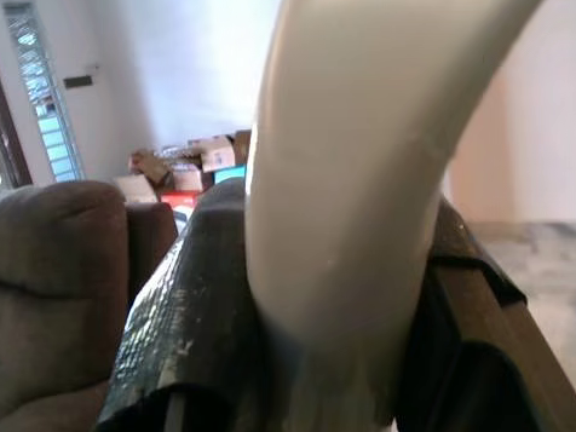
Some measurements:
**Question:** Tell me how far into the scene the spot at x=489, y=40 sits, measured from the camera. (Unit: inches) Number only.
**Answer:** 2.8

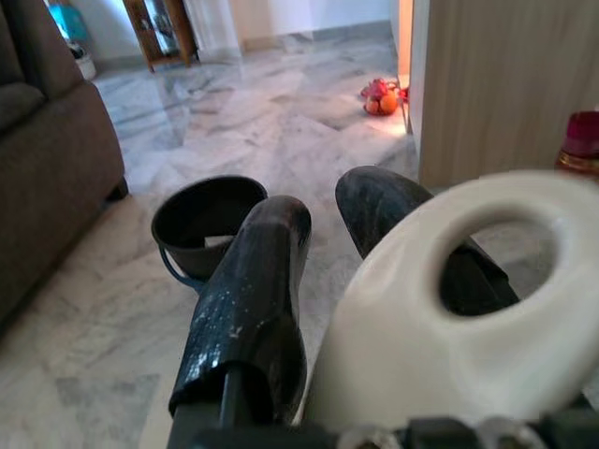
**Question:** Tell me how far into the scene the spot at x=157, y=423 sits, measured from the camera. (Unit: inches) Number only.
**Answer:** 33.3

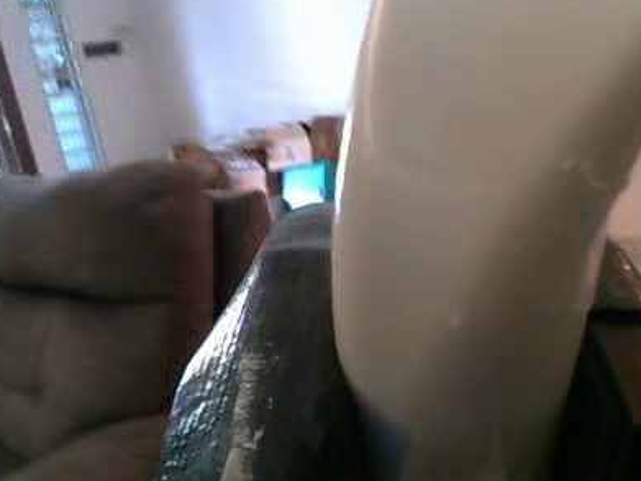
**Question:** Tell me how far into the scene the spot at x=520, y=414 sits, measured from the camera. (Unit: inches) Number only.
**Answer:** 2.4

